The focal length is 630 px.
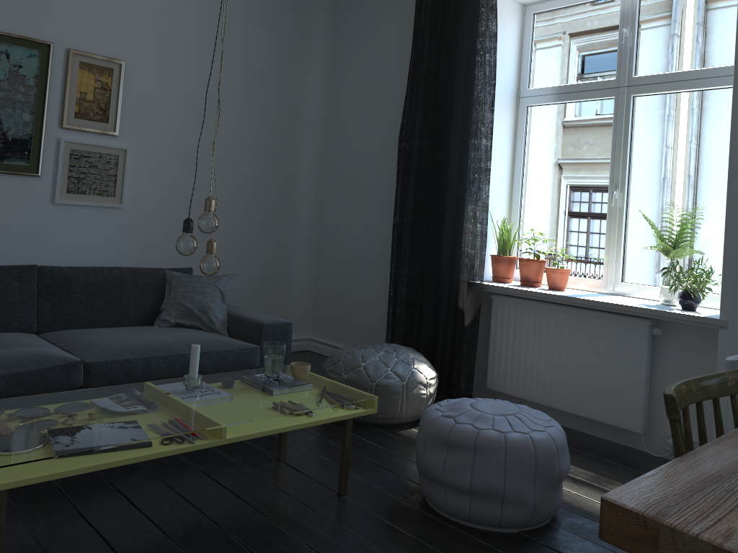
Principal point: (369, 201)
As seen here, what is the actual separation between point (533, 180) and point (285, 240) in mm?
1991

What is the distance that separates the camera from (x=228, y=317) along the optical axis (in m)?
3.85

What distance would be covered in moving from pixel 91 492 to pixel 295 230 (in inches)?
115

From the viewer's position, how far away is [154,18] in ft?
14.1

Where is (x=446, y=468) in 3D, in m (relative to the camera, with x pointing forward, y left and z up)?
(2.39, -0.29, -1.01)

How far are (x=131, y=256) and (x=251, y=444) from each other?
1.78 metres

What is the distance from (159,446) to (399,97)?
3301 mm

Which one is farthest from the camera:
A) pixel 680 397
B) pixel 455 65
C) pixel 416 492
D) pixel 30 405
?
pixel 30 405

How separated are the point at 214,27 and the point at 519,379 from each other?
3.20 m

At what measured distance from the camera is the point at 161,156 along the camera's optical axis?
4365 mm

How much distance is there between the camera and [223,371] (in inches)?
134

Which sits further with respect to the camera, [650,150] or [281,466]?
[650,150]

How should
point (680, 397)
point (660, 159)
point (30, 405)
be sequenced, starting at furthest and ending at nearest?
point (30, 405), point (660, 159), point (680, 397)

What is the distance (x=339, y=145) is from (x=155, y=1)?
1762 millimetres

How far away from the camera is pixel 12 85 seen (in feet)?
12.2

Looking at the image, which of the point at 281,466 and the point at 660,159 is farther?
the point at 660,159

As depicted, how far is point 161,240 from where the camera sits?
438cm

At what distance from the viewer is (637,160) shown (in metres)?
3.89

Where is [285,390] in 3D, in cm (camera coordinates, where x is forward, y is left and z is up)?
(1066, 141, -319)

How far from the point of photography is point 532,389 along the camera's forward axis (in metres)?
3.77

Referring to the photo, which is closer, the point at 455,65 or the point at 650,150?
the point at 650,150

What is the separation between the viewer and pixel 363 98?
505cm

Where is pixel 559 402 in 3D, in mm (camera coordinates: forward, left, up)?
(3637, -1092, -1154)
